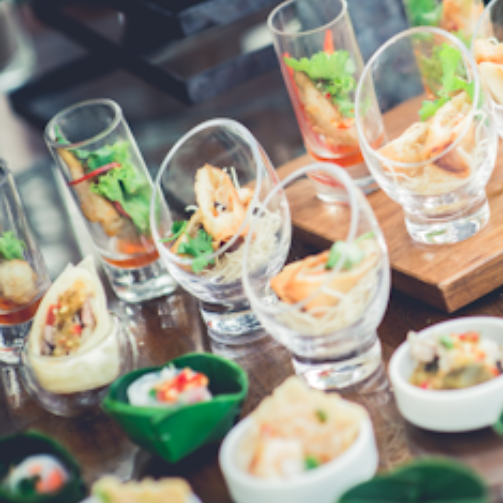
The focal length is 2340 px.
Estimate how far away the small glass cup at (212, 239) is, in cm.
103.2
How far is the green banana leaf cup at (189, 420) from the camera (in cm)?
96.8
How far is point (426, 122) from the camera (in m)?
1.029
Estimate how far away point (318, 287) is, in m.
0.968
